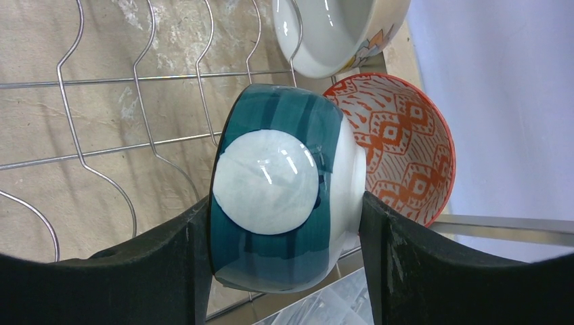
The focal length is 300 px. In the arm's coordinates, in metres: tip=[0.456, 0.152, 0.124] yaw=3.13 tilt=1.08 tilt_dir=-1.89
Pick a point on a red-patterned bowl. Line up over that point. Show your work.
Red-patterned bowl: at (405, 156)
Where the gripper would land: (289, 197)
Error right in the image: about 0.120 m
Error up in the image: about 0.033 m
Image right, in the arm's axes = (cos(yaw), sin(yaw)) = (cos(3.13), sin(3.13)) = (-1.000, 0.012)
Image up, in the arm's axes = (-sin(yaw), cos(yaw)) = (-0.012, -1.000)
Move = error right * image right + error up * image up = 0.120 * (-1.000, 0.012) + 0.033 * (-0.012, -1.000) = (-0.120, -0.032) m
Goal = tip + move = (0.456, 0.152) + (-0.120, -0.032) = (0.336, 0.120) m
Length of the move = sqrt((-0.120)^2 + (-0.032)^2) = 0.124 m
Lined up before the move (within 0.02 m)? 0.124 >= 0.02, so no
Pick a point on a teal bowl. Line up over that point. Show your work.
Teal bowl: at (278, 196)
Where the gripper would land: (289, 197)
Error right in the image: about -0.023 m
Error up in the image: about 0.000 m
Image right, in the arm's axes = (cos(yaw), sin(yaw)) = (cos(3.13), sin(3.13)) = (-1.000, 0.012)
Image up, in the arm's axes = (-sin(yaw), cos(yaw)) = (-0.012, -1.000)
Move = error right * image right + error up * image up = -0.023 * (-1.000, 0.012) + 0.000 * (-0.012, -1.000) = (0.023, 0.000) m
Goal = tip + move = (0.456, 0.152) + (0.023, 0.000) = (0.479, 0.152) m
Length of the move = sqrt(0.023^2 + 0.000^2) = 0.023 m
Lined up before the move (within 0.02 m)? 0.023 >= 0.02, so no
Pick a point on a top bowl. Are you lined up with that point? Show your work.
Top bowl: at (332, 34)
Where the gripper would land: (289, 197)
Error right in the image: about 0.061 m
Error up in the image: about 0.126 m
Image right, in the arm's axes = (cos(yaw), sin(yaw)) = (cos(3.13), sin(3.13)) = (-1.000, 0.012)
Image up, in the arm's axes = (-sin(yaw), cos(yaw)) = (-0.012, -1.000)
Move = error right * image right + error up * image up = 0.061 * (-1.000, 0.012) + 0.126 * (-0.012, -1.000) = (-0.063, -0.125) m
Goal = tip + move = (0.456, 0.152) + (-0.063, -0.125) = (0.393, 0.027) m
Length of the move = sqrt((-0.063)^2 + (-0.125)^2) = 0.140 m
Lined up (within 0.02 m)? 0.140 >= 0.02, so no
